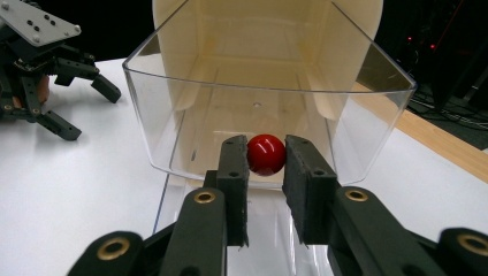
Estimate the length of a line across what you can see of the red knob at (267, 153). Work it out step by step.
True size ≈ 1.7 cm
Edge pixels: (267, 135), (267, 175)
Size in pixels = 175 - 135 = 40 px
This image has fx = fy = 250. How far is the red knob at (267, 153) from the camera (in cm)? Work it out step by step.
Depth = focal length · true size / size in pixels = 250 · 1.7 / 40 = 10.6 cm
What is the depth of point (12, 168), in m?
0.266
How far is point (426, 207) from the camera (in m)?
0.258
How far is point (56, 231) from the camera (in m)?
0.215
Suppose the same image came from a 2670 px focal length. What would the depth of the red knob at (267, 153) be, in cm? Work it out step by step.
Depth = focal length · true size / size in pixels = 2670 · 1.7 / 40 = 113.5 cm
